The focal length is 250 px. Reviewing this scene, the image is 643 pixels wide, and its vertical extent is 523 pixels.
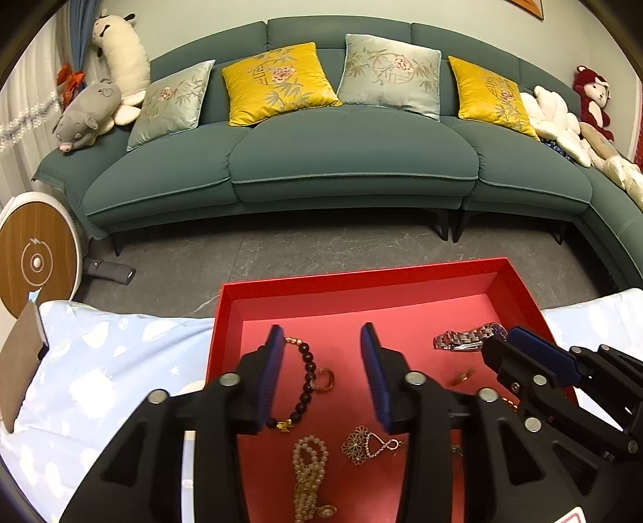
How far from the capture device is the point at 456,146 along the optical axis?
575mm

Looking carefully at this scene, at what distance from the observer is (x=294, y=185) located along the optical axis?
616 mm

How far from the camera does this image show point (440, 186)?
0.609m

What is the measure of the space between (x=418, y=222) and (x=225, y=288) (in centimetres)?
90.2

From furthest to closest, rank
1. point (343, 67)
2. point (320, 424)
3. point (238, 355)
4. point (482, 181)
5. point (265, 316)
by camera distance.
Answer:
point (343, 67) → point (482, 181) → point (265, 316) → point (238, 355) → point (320, 424)

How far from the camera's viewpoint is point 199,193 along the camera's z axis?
62.6cm

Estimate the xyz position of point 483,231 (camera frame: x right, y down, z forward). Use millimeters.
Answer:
(674, -164, 881)

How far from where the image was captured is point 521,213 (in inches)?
26.01

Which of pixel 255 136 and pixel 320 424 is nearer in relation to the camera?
pixel 320 424

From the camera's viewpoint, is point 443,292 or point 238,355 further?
point 443,292

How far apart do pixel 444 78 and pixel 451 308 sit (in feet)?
3.744

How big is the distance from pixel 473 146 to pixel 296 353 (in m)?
0.766

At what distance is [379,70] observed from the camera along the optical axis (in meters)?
0.715

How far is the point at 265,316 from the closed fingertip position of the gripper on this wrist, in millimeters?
84

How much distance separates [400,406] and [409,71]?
107.0cm

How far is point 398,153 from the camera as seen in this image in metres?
0.569

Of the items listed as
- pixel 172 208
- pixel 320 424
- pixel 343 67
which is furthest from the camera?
pixel 343 67

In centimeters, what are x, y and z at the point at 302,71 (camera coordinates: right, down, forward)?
(-7.9, -77.0, 73.7)

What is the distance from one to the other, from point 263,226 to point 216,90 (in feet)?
2.237

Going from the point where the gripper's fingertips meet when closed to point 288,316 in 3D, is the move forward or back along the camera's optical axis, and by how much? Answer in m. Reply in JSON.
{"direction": "forward", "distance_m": 0.071}

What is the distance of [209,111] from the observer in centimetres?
85.2

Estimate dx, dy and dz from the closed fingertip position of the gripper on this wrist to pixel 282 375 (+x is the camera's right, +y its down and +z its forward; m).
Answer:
(-0.030, 0.043, 0.040)

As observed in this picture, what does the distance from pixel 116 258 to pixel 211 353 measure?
3.988 ft

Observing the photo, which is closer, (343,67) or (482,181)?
(482,181)

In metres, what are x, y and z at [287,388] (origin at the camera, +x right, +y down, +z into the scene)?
(-0.026, 0.085, 0.164)

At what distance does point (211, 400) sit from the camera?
0.064 m

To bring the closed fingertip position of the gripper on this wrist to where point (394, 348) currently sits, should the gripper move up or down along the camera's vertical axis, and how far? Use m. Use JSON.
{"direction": "down", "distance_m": 0.026}
